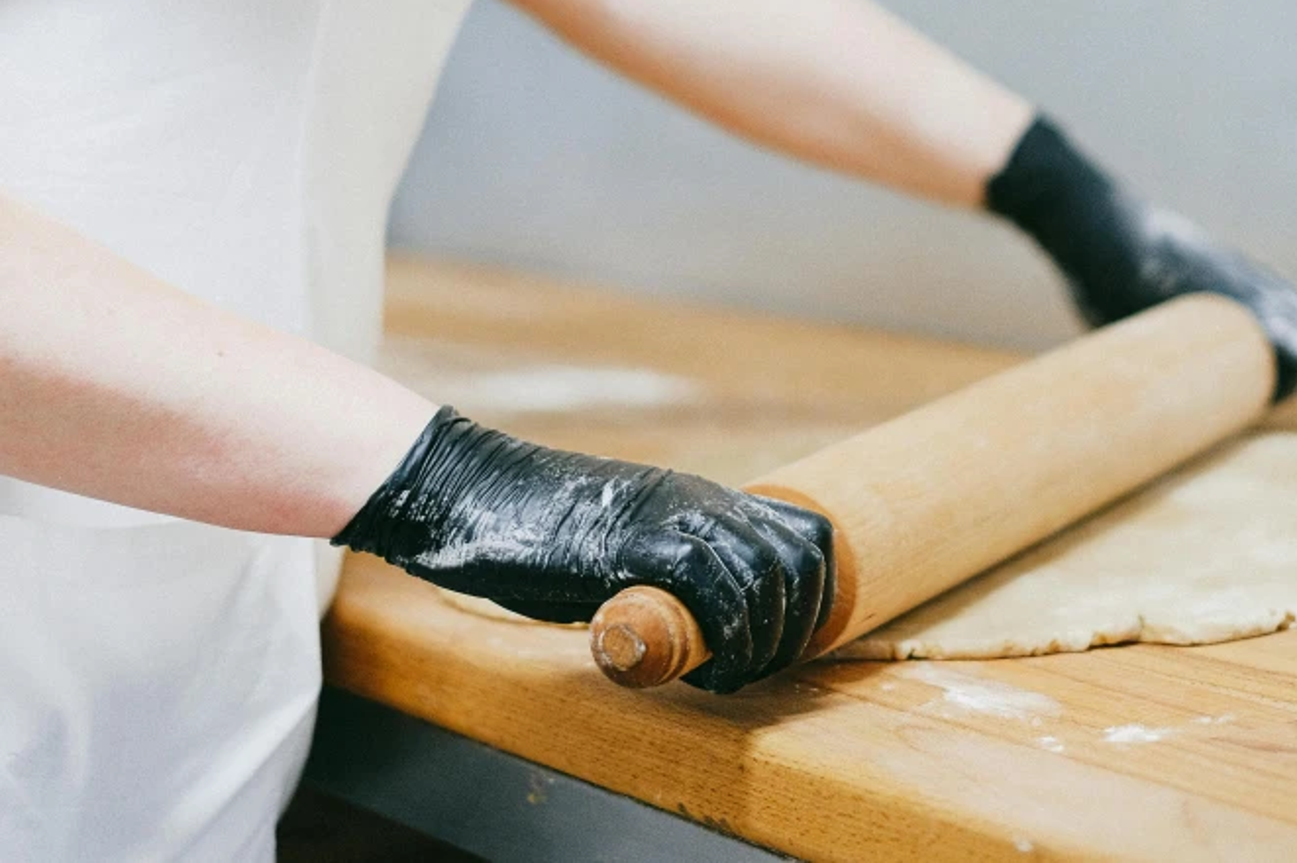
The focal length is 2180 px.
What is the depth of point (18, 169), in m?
0.814
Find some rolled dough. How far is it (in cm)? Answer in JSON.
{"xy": [1182, 559], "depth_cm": 93.9}
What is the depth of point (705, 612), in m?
0.746
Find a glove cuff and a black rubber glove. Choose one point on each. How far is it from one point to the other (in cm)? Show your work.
Glove cuff: pixel (403, 491), depth ≈ 77.0 cm
Black rubber glove: pixel (601, 542), depth ≈ 76.0 cm
Gap across the image ≈ 7.3 cm
Depth gap = 77.0 - 76.0 = 1.0 cm
Distance = √(gap across the image² + depth gap²) = √(7.3² + 1.0²) = 7.4 cm
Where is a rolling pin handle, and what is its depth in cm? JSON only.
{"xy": [646, 638], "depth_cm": 73.3}
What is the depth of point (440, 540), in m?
0.776
